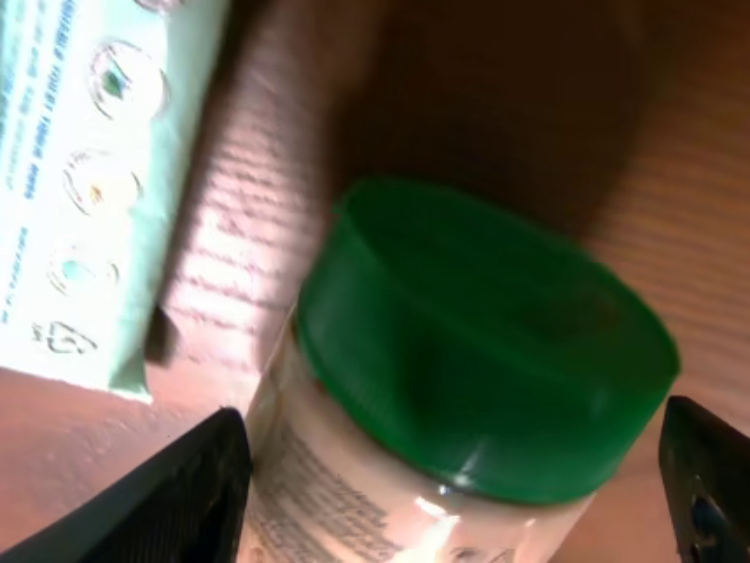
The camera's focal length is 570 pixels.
Are the gripper fingertips closer than 5 centimetres to the packet?
Answer: No.
